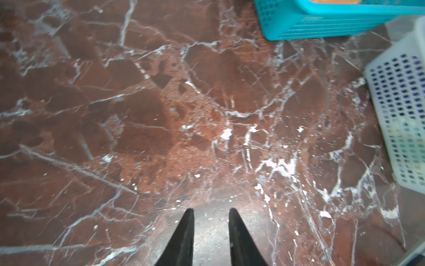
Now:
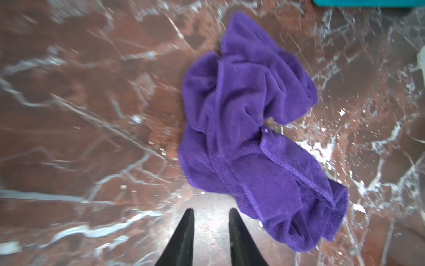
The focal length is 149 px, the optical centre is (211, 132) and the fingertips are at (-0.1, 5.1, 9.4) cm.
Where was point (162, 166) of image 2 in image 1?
[134, 201]
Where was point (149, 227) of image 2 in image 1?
[124, 264]
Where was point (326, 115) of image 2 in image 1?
[286, 133]
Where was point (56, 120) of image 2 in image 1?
[23, 170]
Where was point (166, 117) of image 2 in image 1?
[136, 153]
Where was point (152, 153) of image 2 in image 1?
[124, 189]
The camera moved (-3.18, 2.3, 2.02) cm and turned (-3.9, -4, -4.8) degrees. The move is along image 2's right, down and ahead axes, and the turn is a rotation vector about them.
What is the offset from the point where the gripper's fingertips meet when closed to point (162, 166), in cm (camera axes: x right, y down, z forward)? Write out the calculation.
In image 1: (134, 201)
Lens distortion: small
With the camera's turn undone = (134, 201) rotated by (3.9, 4, 4.8) degrees = (144, 181)
Parallax in x = 144 − 162 = -18 px
Pixels from centre = 144 − 211 = -67 px
Depth = (focal length × move right − pixels from centre × move ahead) ÷ parallax = (149 × (-3.18) − (-67) × 2.02) ÷ (-18) = (-473.82 − (-135.34)) ÷ (-18) = -338.48 ÷ (-18) = 18.8 cm
Right of the camera ≈ -6.2 cm
Down from the camera ≈ 4.0 cm
From the fingertips = (right, down, depth) − fingertips = (-6.2, 4.0, 18.8) − (-0.1, 5.1, 9.4) = (-6.1, -1.1, 9.4) cm
Between the fingers? no
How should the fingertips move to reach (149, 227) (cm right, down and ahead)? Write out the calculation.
In image 1: (124, 264)
Lens distortion: small
With the camera's turn undone = (124, 264) rotated by (3.9, 4, 4.8) degrees = (132, 236)
Parallax in x = 132 − 149 = -17 px
Pixels from centre = 132 − 211 = -79 px
Depth = (focal length × move right − pixels from centre × move ahead) ÷ parallax = (149 × (-3.18) − (-79) × 2.02) ÷ (-17) = (-473.82 − (-159.58)) ÷ (-17) = -314.24 ÷ (-17) = 18.5 cm
Right of the camera ≈ -7.6 cm
Down from the camera ≈ 11.1 cm
From the fingertips = (right, down, depth) − fingertips = (-7.6, 11.1, 18.5) − (-0.1, 5.1, 9.4) = (-7.5, 6.0, 9.1) cm
Between the fingers? no
